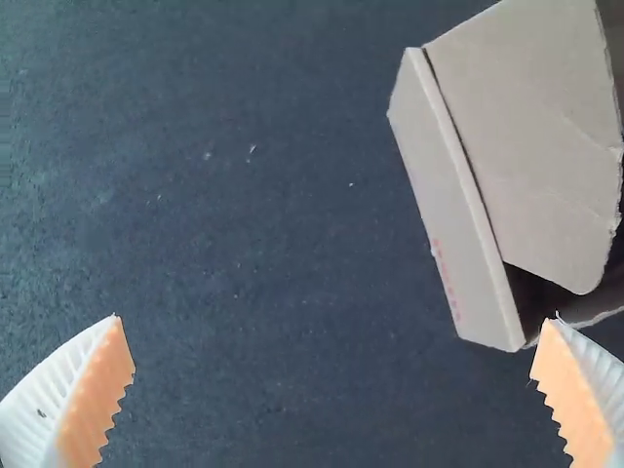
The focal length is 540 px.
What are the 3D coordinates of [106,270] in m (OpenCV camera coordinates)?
(-0.128, 0.015, 0.277)

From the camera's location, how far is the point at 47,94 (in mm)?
288

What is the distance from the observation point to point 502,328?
0.649 ft

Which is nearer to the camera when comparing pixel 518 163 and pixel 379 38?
pixel 518 163

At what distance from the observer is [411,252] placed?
11.12 inches

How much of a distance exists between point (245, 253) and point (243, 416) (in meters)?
0.088

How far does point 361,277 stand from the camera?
28.0 centimetres

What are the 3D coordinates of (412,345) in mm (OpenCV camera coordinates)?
(40, 53, 277)

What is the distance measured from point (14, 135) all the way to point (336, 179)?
0.704 ft

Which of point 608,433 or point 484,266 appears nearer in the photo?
point 608,433

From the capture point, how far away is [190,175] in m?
0.284

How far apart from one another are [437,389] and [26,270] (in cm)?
24.9

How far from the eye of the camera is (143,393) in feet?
0.884

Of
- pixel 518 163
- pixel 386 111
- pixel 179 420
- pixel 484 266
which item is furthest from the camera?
pixel 386 111

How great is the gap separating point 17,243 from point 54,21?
156mm

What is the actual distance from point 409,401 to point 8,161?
28.6cm

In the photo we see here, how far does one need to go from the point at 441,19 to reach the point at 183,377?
0.846 feet

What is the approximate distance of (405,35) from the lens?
298mm

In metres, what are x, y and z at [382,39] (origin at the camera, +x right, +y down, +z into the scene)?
(0.027, -0.120, 0.297)

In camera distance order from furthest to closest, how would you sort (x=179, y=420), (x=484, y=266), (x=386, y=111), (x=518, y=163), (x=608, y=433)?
(x=386, y=111)
(x=179, y=420)
(x=484, y=266)
(x=518, y=163)
(x=608, y=433)

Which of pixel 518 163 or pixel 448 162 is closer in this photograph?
pixel 518 163

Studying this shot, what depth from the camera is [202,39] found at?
0.966 ft

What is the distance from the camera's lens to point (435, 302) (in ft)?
0.917
